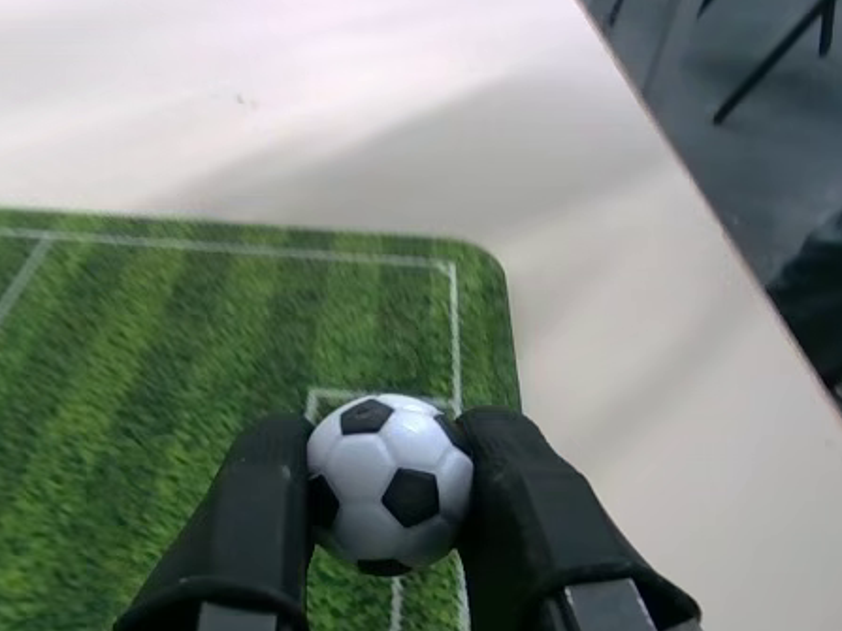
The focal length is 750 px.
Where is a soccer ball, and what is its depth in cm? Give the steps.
Position in the image: (388, 462)
Edges: (390, 394), (390, 575)
Apparent size = 575 - 394 = 181 px
Real size: about 2.2 cm
Depth = focal length * real size / apparent size = 750 * 2.2 / 181 = 9.1 cm
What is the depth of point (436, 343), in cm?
16.8
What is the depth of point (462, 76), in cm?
28.4
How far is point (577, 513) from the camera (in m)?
0.07
